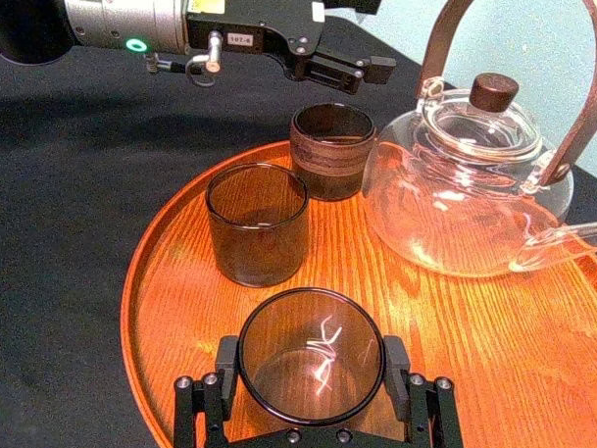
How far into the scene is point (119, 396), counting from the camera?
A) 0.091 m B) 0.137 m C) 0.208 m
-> C) 0.208 m
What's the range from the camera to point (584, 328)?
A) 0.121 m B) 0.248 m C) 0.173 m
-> B) 0.248 m
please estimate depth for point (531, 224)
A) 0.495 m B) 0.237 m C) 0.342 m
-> B) 0.237 m
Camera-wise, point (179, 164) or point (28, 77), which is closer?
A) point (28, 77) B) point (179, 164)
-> B) point (179, 164)
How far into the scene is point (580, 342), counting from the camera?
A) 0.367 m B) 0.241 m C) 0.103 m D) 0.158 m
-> B) 0.241 m
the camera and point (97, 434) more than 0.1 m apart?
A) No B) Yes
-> B) Yes
